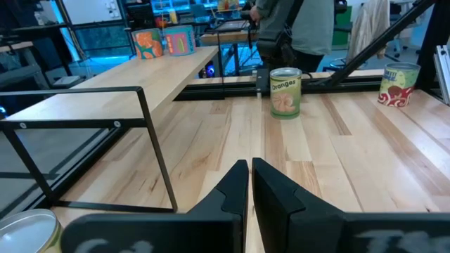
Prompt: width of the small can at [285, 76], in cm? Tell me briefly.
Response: The real width of the small can at [285, 76] is roughly 6.3 centimetres.

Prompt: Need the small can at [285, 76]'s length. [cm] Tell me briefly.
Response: The length of the small can at [285, 76] is about 10.8 centimetres.

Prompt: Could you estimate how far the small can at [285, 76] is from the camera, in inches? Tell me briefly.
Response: The range from the camera to the small can at [285, 76] is 18.9 inches.

